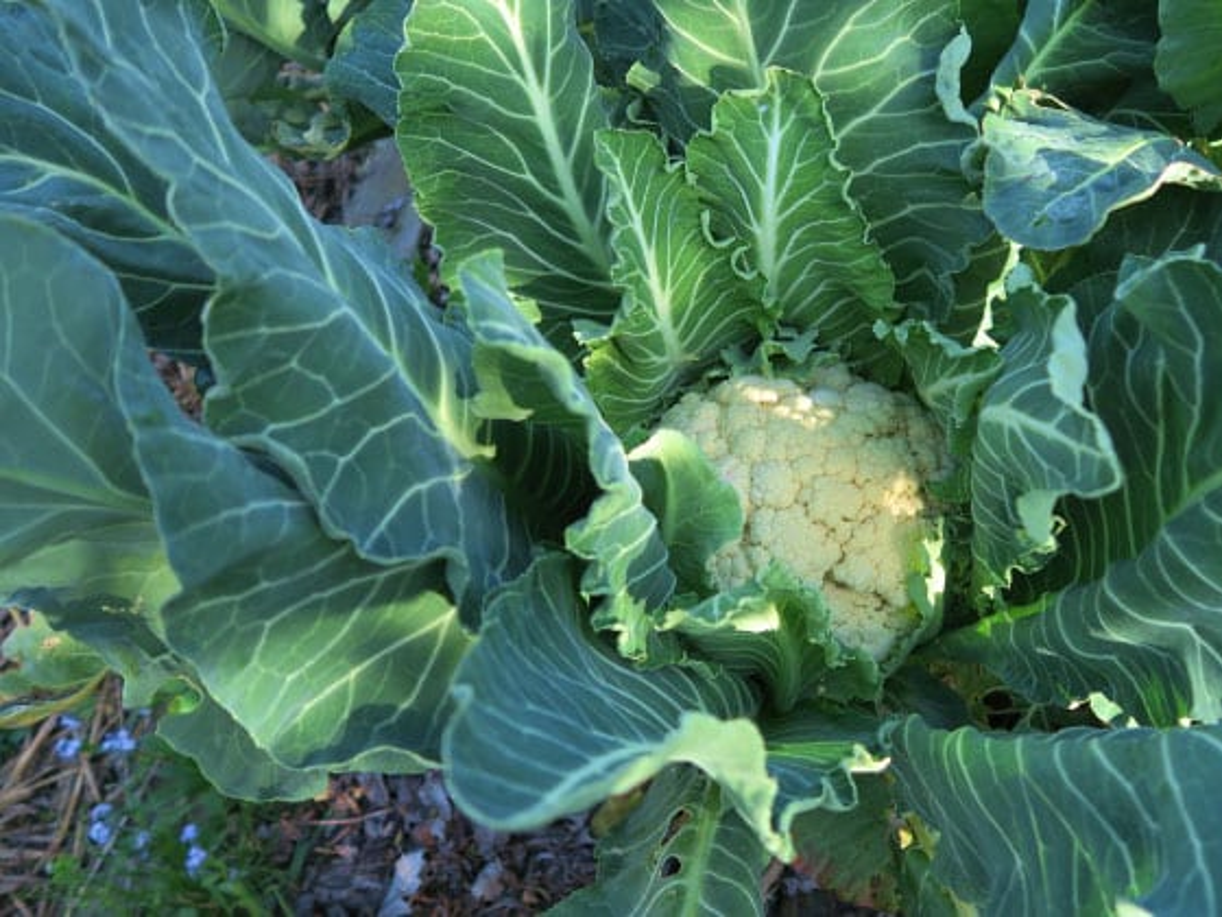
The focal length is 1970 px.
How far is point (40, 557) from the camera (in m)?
0.912
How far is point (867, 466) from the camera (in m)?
1.088
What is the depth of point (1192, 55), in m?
1.049
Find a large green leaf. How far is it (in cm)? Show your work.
Position in the image: (291, 605)
Opposite edges: (116, 365), (426, 763)
Span in pixels = √((426 - 116)² + (763 - 365)²) = 504 px
Real span ≈ 22.7 cm
Depth = focal length × real span / span in pixels = 1970 × 22.7 / 504 = 88.7 cm
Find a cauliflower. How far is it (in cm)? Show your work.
Position in the image: (825, 492)
Opposite edges: (740, 376), (919, 623)
Span in pixels = √((919 - 740)² + (623 - 376)²) = 305 px
Real span ≈ 16.7 cm
Depth = focal length × real span / span in pixels = 1970 × 16.7 / 305 = 107.9 cm
